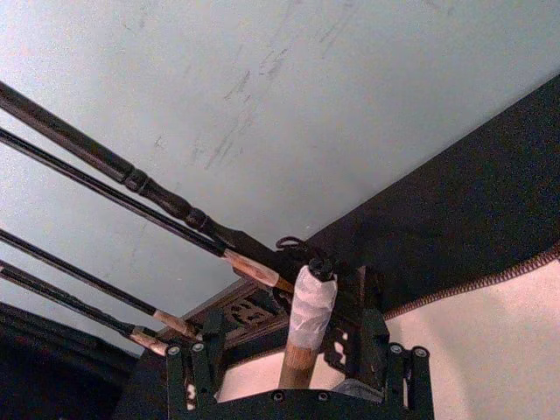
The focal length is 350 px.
Input: Does the surface at (548, 109) lie beyond 100 mm of the camera?
Output: yes
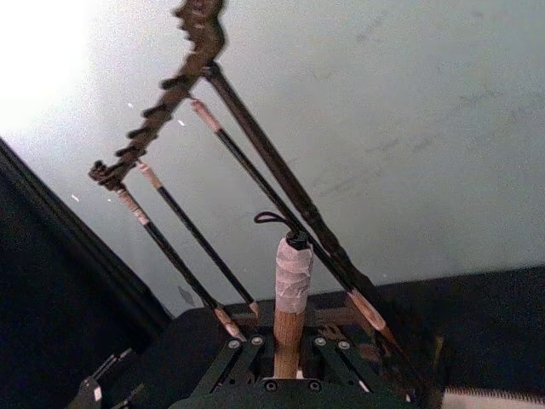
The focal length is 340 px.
Input: Does the surface at (148, 210) lie beyond 560 mm of the camera?
Output: yes
